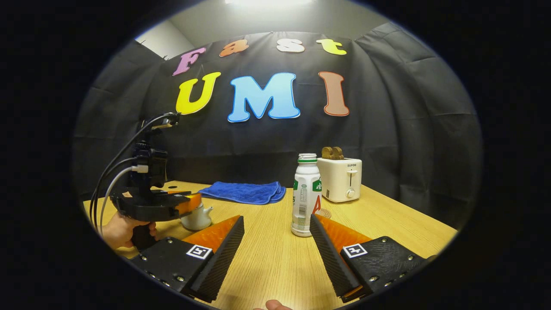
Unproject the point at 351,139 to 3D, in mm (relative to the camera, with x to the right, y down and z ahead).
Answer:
(396, -111, 641)

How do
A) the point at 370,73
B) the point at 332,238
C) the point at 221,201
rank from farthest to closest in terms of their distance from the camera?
the point at 370,73 → the point at 221,201 → the point at 332,238

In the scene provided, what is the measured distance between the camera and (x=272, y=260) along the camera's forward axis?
17.4cm

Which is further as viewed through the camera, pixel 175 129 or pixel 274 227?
pixel 175 129

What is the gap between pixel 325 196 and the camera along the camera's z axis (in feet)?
1.53

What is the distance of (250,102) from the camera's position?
23.77 inches

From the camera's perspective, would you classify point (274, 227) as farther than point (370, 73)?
No

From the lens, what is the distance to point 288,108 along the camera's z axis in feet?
1.98

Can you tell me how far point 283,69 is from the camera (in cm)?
60.3

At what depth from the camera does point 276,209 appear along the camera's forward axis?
1.386ft

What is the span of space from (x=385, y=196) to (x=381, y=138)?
38.5 centimetres

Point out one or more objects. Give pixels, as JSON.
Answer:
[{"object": "plastic water bottle", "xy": [306, 196]}]

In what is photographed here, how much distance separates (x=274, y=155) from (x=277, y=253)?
48.6 cm

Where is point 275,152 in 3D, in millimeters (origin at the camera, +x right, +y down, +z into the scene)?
(-7, -30, 631)

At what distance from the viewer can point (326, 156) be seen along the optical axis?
0.52m

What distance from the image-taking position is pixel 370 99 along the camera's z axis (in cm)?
60.8

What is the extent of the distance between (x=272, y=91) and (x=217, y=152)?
17.35 inches

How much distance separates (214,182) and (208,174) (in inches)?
2.31
